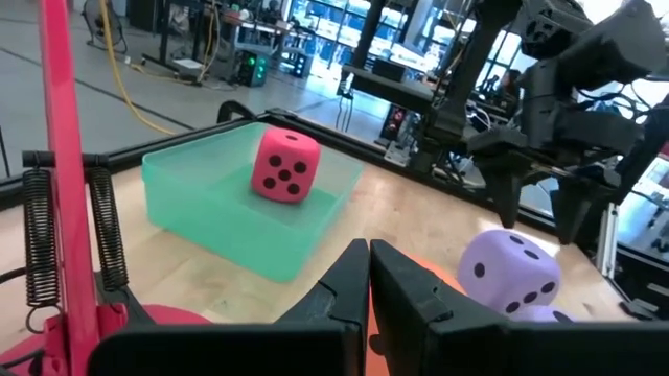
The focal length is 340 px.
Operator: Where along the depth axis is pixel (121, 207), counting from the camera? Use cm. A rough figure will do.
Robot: 36 cm
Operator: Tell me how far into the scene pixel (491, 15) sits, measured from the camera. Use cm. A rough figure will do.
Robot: 60 cm
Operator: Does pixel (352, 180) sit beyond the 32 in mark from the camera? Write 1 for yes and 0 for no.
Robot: 0
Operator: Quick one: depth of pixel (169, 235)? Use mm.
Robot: 342 mm
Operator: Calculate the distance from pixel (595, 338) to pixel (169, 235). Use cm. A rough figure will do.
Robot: 37 cm
